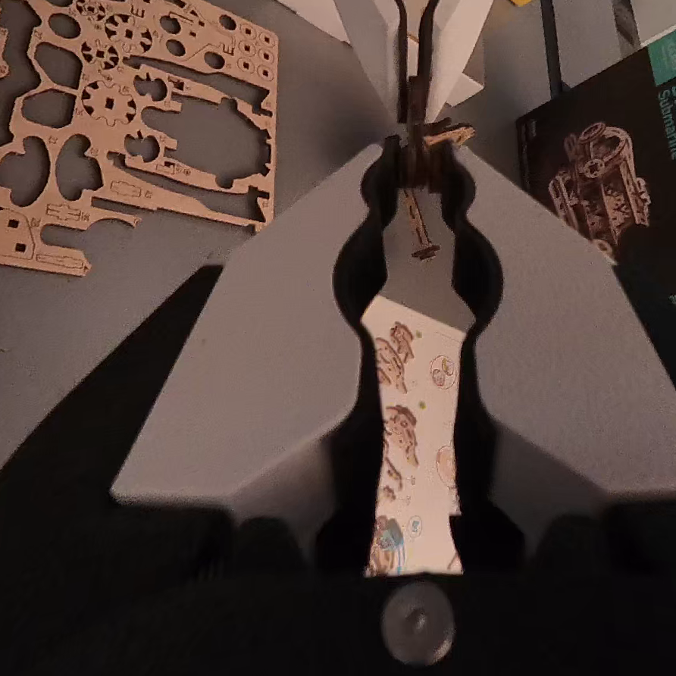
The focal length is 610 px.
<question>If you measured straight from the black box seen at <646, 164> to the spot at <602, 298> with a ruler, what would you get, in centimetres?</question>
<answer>37.3 centimetres</answer>
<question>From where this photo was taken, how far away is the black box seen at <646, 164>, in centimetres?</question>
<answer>39.0 centimetres</answer>
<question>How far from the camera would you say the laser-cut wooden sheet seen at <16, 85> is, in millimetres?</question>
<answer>264 millimetres</answer>
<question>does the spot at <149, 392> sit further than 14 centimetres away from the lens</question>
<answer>no</answer>
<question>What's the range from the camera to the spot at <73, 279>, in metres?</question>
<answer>0.267 metres</answer>
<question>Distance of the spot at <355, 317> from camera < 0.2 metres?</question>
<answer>yes</answer>
